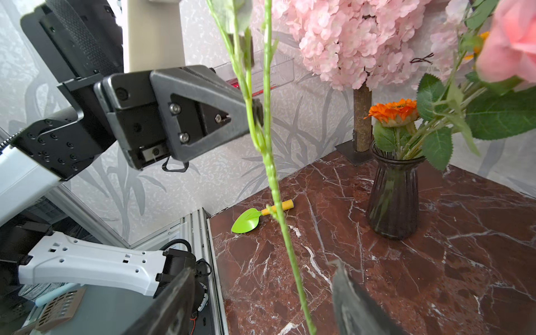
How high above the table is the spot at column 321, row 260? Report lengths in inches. 0.0
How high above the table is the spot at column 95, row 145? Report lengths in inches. 15.9
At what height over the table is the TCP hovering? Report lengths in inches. 13.9
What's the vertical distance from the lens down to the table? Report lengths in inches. 17.5
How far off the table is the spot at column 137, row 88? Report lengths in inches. 17.2
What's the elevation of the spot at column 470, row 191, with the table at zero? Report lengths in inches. 0.0
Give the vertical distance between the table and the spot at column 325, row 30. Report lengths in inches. 15.6
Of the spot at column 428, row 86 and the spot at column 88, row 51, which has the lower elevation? spot at column 428, row 86
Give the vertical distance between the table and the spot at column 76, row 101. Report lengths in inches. 17.5
